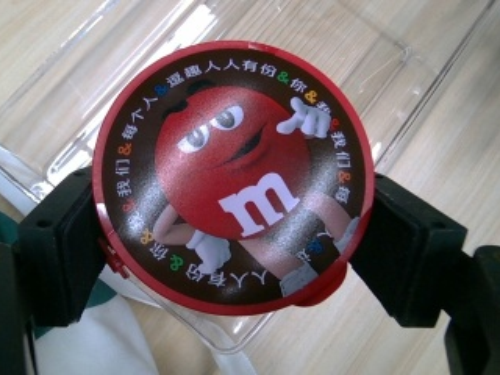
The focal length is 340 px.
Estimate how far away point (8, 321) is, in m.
0.05
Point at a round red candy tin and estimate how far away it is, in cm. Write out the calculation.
Position in the image: (232, 167)
Opposite edges: (92, 178), (372, 178)
Size in the image = 372 − 92 = 280 px
Actual size ≈ 6.9 cm
Distance from the camera = focal length × actual size / size in the image = 340 × 6.9 / 280 = 8.4 cm
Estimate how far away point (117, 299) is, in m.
0.19
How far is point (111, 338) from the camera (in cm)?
17.1
